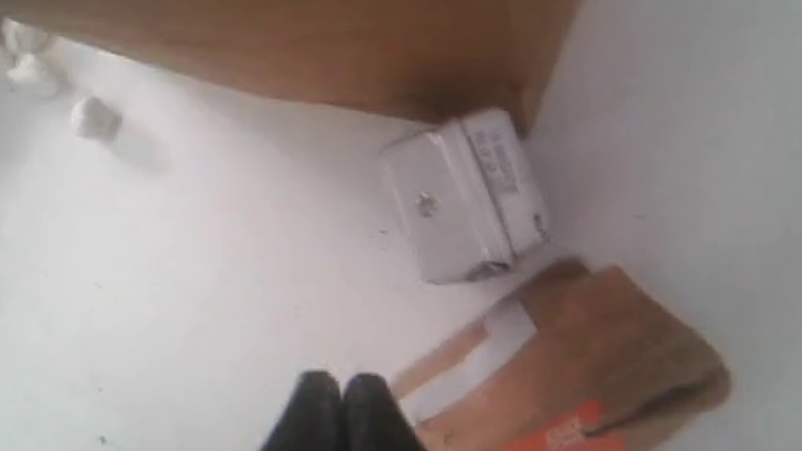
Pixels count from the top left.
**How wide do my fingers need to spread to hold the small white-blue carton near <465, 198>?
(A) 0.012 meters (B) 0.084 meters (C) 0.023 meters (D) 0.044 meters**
D

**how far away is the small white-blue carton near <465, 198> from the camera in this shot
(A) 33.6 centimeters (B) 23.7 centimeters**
B

